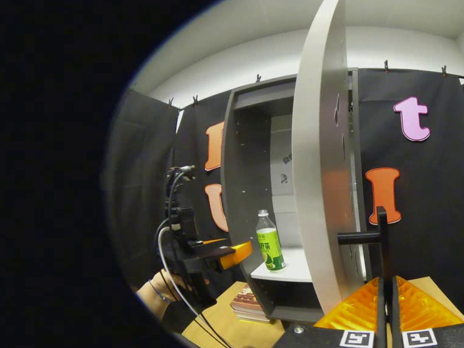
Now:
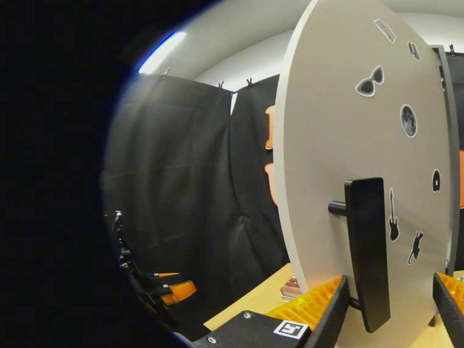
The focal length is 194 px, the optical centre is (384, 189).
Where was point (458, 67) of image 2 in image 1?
[389, 83]
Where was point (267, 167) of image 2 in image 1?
[208, 189]
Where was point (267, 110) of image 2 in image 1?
[208, 130]
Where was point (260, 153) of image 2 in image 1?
[201, 175]
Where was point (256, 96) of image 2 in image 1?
[200, 114]
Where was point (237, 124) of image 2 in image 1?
[181, 143]
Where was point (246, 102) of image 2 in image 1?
[190, 121]
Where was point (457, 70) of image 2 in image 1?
[386, 87]
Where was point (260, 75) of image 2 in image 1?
[206, 92]
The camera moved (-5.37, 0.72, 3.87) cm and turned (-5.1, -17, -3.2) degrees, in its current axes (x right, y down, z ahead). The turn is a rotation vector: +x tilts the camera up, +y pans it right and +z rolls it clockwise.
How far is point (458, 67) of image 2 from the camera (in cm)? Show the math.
Same point in image 1: (389, 83)
Lens distortion: too large to triangulate
Estimated depth ≈ 63.6 cm
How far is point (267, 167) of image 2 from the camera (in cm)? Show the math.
Same point in image 1: (208, 189)
Lens distortion: too large to triangulate
Estimated depth ≈ 83.7 cm
